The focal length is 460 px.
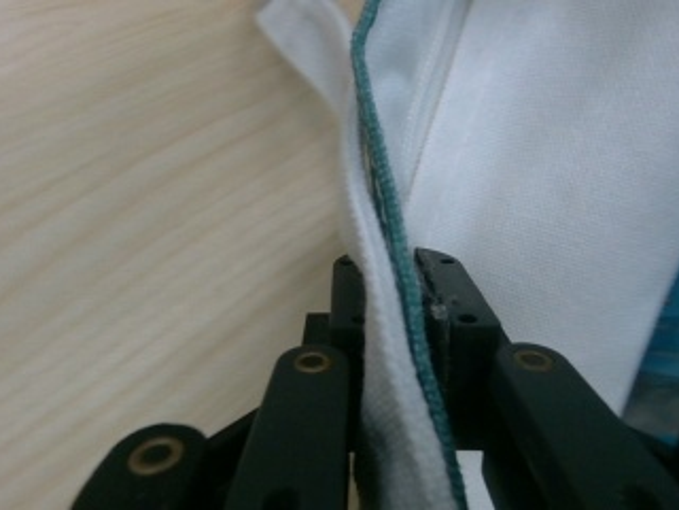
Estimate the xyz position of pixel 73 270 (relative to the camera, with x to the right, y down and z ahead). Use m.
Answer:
(-0.091, 0.005, 0.160)

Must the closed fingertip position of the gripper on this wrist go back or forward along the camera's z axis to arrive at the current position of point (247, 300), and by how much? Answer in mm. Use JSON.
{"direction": "forward", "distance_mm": 56}

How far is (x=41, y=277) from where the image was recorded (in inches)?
6.18

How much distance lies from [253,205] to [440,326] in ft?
0.388

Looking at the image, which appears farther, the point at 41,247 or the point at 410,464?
the point at 41,247

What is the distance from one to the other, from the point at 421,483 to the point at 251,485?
0.074ft

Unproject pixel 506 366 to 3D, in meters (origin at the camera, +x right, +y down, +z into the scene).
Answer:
(0.026, 0.017, 0.069)

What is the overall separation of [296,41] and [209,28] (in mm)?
38

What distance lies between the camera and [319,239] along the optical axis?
18.2 cm

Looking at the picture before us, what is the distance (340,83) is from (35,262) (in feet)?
0.428

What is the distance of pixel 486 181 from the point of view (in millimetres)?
167

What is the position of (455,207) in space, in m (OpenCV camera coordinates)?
(0.042, -0.017, 0.167)

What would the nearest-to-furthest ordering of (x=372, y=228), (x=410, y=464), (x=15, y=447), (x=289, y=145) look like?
(x=410, y=464), (x=372, y=228), (x=15, y=447), (x=289, y=145)

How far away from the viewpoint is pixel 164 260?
0.167 meters

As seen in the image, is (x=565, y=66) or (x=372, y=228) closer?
(x=372, y=228)

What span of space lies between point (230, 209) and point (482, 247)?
3.74 inches

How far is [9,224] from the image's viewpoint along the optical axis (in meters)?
0.160

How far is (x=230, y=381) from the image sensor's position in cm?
16.0

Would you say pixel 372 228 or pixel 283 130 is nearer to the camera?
pixel 372 228

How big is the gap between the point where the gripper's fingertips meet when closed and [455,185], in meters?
0.071

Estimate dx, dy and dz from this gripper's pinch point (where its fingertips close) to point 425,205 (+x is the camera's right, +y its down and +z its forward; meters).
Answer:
(0.018, -0.026, 0.055)

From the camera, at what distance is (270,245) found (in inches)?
6.98

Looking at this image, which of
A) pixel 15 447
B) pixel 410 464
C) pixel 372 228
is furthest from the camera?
pixel 15 447

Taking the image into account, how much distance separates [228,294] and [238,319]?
1.0cm

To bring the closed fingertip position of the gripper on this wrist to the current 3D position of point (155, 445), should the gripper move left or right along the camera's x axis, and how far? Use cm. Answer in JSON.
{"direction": "left", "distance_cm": 3.8}

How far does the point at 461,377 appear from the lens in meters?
0.076

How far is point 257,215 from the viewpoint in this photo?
0.179m
